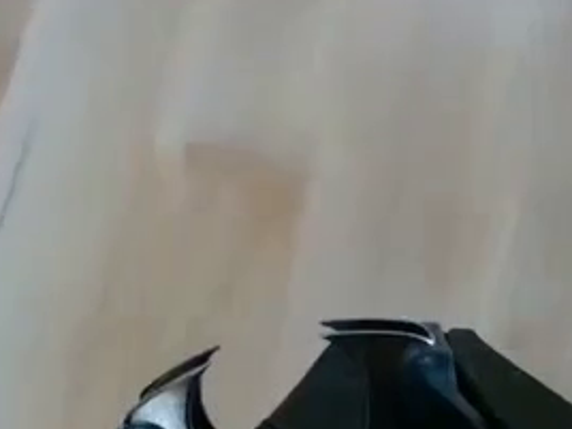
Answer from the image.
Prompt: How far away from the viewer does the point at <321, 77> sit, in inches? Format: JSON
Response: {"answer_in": 7.0}

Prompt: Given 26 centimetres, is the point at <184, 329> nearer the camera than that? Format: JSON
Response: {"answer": true}

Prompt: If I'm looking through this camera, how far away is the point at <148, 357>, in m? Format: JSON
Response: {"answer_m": 0.165}

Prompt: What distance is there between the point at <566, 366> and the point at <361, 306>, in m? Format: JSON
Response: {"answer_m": 0.047}

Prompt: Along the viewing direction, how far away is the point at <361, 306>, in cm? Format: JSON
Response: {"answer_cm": 15.7}

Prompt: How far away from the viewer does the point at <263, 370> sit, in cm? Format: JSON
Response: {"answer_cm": 15.8}

